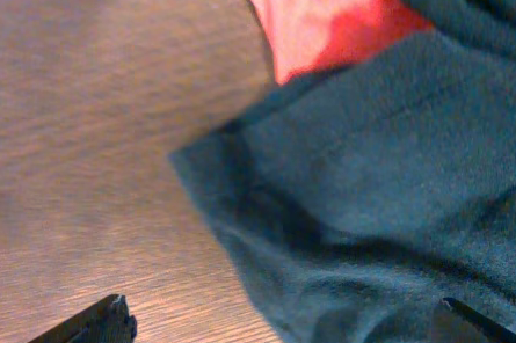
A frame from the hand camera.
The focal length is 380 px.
How far does the cloth located at (333, 13) sit to either side of the jaws? A rough figure will do.

right: 2 centimetres

If the end effector travels 17 centimetres straight along where it's pointed, does it stop short of the cloth located at (333, 13)? (yes/no)

no

Please tell me how far I should go up or down in the tool frame to center on the cloth located at (333, 13). A rough figure will do.

up: 7 centimetres

